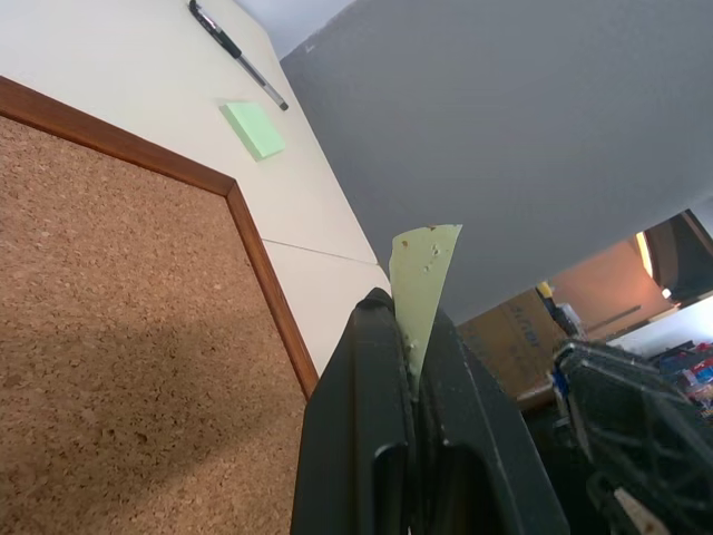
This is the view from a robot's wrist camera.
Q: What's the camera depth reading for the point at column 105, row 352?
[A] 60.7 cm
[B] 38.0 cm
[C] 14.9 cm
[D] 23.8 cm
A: [C] 14.9 cm
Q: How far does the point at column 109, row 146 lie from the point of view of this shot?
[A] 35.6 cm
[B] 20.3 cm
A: [B] 20.3 cm
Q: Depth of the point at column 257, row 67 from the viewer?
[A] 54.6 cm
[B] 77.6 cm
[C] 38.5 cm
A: [A] 54.6 cm
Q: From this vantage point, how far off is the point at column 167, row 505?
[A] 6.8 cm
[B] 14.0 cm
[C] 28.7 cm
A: [B] 14.0 cm
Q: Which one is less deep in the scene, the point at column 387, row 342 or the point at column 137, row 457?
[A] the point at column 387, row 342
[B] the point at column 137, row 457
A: [A] the point at column 387, row 342
